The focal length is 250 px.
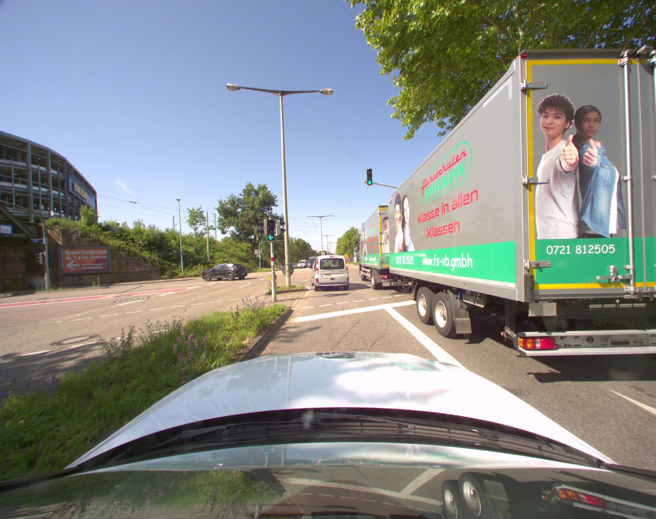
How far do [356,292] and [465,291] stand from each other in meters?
7.53

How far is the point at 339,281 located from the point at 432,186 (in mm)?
7585

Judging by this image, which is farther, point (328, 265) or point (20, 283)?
point (20, 283)

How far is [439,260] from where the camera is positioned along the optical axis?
4.67 metres

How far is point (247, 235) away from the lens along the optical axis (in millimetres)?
59704

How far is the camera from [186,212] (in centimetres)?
4260

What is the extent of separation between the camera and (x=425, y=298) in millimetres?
5817

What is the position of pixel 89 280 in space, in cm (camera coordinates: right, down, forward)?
(-2642, 239, 2668)

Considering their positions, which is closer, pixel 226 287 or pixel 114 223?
pixel 226 287

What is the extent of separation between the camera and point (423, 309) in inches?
233

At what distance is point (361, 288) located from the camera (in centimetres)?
1295

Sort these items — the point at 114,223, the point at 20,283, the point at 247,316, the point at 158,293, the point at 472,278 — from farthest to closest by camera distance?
the point at 114,223, the point at 20,283, the point at 158,293, the point at 247,316, the point at 472,278

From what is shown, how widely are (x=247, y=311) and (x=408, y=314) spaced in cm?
415

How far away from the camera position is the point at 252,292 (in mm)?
13330

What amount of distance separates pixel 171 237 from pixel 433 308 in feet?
136

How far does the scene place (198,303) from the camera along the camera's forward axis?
10214 mm

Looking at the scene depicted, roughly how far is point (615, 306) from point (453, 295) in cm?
192

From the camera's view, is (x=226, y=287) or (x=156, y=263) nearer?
(x=226, y=287)

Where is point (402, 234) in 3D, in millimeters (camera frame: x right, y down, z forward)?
(2011, -674, 7105)

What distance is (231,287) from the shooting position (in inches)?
672

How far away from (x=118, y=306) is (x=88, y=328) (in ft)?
17.1

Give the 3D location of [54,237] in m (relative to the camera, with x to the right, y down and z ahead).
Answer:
(-28.96, -2.07, 25.59)

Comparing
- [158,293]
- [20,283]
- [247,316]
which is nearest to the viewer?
[247,316]
